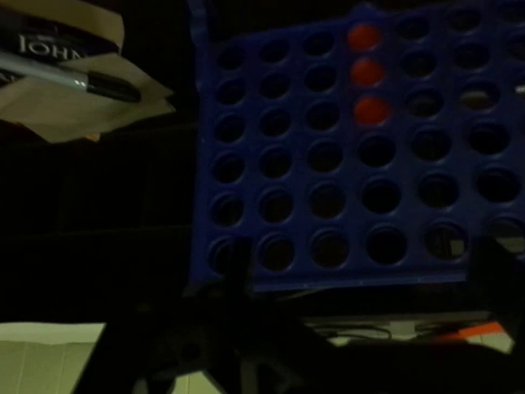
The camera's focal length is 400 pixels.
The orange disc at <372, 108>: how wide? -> 2.5 centimetres
